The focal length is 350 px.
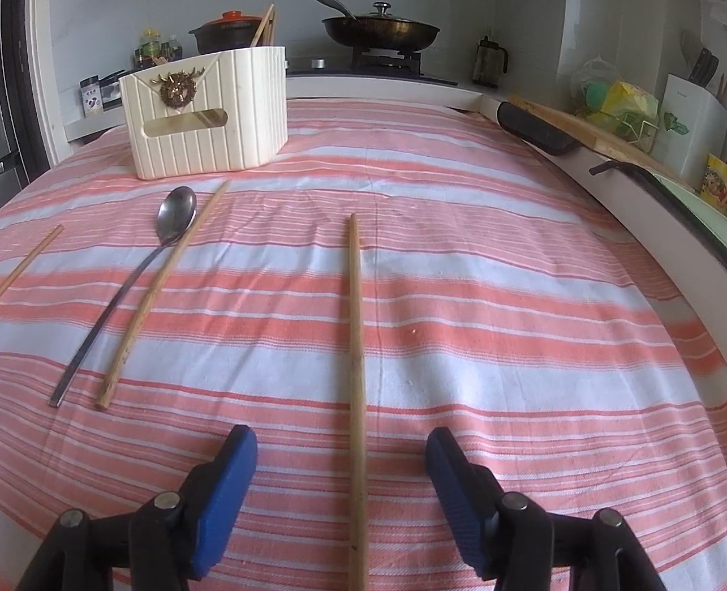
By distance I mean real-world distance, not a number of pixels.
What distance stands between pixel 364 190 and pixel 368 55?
2.571 ft

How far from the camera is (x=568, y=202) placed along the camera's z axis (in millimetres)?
320

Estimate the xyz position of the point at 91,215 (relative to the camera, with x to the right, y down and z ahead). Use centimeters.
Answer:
(-25.6, -8.7, 25.3)

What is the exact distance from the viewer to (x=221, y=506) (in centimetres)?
6.9

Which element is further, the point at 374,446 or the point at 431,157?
the point at 431,157

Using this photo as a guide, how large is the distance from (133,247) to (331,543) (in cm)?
22.8

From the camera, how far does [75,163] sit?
1.355 feet

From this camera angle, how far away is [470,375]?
0.142 metres

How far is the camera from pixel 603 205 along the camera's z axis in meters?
0.313

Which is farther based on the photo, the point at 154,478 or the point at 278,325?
the point at 278,325

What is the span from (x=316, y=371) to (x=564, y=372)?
119 mm

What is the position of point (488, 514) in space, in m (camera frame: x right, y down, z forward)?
(0.030, 0.049, 0.065)

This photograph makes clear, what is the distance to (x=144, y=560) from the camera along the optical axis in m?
0.042

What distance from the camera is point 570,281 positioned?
206mm

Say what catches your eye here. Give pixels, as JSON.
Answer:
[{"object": "cutting board", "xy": [589, 129]}]

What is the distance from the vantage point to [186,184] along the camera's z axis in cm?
28.6

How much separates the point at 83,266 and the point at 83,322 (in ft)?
0.229

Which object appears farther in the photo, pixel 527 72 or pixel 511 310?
pixel 527 72
